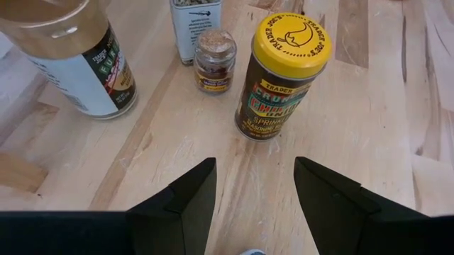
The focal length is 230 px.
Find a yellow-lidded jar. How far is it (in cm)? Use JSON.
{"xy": [292, 46], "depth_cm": 13.8}
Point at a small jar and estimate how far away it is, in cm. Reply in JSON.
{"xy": [215, 45], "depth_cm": 20.1}
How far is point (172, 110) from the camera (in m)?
0.23
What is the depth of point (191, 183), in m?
0.07
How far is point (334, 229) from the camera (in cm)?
6.8
